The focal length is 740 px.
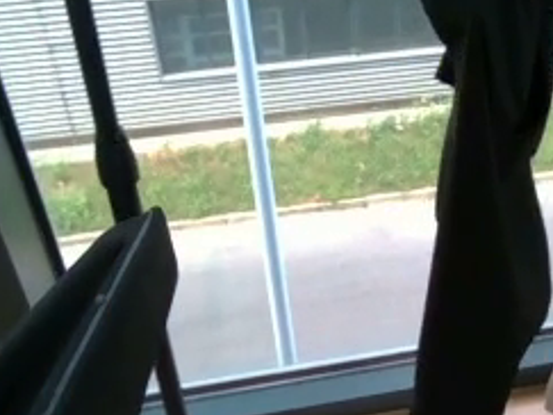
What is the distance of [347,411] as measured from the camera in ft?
4.760

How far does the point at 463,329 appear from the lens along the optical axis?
1.932ft

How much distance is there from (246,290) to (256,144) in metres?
0.302

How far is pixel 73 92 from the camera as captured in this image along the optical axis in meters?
1.179

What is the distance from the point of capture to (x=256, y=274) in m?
1.397

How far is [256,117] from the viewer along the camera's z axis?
1230 millimetres

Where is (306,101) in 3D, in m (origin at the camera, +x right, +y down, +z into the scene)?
(0.048, -0.169, 1.215)

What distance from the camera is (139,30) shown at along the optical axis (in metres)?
1.129

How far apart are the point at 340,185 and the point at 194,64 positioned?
1.052ft

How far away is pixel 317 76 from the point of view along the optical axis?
119.0cm

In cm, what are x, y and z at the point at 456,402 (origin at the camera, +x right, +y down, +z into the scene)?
(15.7, 17.2, 63.5)

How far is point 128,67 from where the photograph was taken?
1.158 meters

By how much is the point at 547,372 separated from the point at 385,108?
64.3 centimetres

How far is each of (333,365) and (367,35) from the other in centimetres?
67.9

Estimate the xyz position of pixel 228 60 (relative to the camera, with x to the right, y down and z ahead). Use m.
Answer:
(-0.070, -0.221, 1.172)

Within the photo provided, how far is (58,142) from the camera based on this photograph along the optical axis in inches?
47.71
